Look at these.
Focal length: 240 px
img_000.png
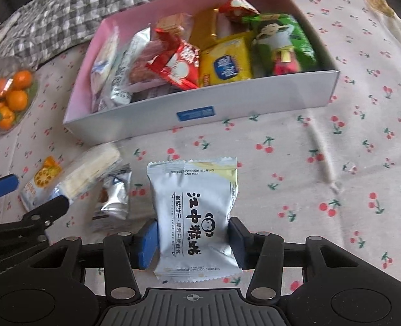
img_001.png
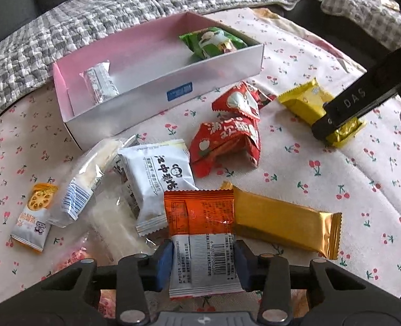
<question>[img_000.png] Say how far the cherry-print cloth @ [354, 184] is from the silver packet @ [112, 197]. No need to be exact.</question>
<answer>About 8 inches</answer>
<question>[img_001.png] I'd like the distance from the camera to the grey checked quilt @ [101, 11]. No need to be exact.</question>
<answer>About 15 inches</answer>
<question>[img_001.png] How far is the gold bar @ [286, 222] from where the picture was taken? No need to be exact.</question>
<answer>About 7 inches</answer>
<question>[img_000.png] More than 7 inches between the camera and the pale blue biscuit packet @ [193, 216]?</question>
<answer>No</answer>
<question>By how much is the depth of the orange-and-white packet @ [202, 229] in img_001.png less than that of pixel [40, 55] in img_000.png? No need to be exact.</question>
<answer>7 inches</answer>
